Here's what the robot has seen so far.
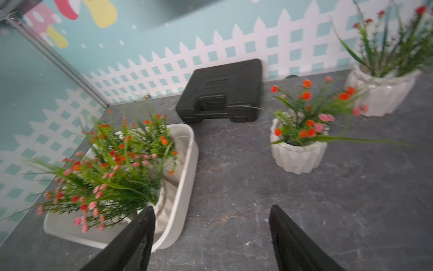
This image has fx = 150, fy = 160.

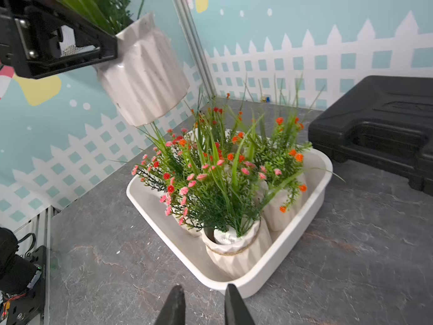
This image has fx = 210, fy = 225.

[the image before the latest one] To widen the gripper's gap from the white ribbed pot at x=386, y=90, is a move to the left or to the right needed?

left

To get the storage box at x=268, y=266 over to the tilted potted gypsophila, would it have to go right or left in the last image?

left

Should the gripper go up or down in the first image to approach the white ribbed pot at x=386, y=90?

up

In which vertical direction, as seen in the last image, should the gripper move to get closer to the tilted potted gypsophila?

up

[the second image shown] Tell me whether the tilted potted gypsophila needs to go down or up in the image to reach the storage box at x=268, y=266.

down

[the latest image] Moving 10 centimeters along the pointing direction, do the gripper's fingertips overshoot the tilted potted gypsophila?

no

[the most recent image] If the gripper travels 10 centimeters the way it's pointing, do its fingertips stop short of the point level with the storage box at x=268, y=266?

yes

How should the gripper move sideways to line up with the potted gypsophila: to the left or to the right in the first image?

right

